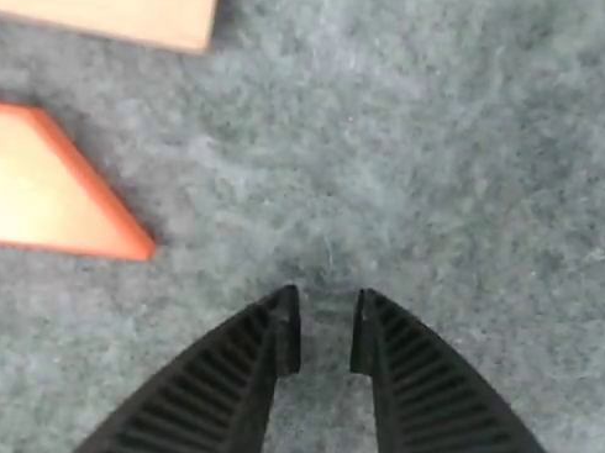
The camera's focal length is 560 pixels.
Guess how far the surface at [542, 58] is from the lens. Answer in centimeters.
Looks like 11.8 centimeters.

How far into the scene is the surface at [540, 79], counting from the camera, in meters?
Approximately 0.119 meters.

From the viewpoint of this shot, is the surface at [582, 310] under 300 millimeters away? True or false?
true

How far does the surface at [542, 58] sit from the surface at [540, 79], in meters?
Straight line: 0.004 meters.

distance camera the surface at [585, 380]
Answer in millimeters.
Depth: 134 millimeters.

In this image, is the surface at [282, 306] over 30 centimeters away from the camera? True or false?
false

